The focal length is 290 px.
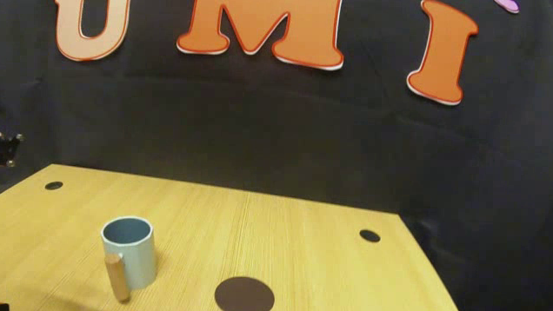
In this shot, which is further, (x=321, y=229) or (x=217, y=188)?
(x=217, y=188)

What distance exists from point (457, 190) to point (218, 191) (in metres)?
0.686

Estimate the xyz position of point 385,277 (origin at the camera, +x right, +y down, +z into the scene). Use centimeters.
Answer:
(21.4, 24.2, 44.3)

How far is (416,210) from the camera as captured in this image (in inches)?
28.59

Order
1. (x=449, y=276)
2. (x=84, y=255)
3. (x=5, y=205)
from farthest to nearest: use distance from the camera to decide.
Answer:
(x=449, y=276)
(x=5, y=205)
(x=84, y=255)

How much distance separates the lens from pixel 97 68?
598 millimetres

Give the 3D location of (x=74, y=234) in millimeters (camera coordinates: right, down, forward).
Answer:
(-375, 151, 397)

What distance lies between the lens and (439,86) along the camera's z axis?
23.03 inches

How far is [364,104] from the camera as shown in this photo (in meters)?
0.624

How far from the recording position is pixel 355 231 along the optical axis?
603mm

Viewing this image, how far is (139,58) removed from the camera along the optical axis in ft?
1.947

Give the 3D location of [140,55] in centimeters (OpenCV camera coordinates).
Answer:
(-31.4, -29.9, 58.9)

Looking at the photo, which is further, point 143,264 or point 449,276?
point 449,276

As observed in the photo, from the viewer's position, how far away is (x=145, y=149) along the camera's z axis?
0.692m

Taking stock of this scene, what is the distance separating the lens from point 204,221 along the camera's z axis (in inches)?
21.22

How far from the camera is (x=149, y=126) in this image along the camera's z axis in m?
0.665

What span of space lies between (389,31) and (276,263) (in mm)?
611

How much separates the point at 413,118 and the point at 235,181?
0.497 m

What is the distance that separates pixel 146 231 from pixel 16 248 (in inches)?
11.23

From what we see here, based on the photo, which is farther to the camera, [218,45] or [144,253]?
[218,45]

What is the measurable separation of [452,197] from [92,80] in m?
1.070

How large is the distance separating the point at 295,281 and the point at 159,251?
0.235 metres

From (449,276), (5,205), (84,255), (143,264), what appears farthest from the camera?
(449,276)
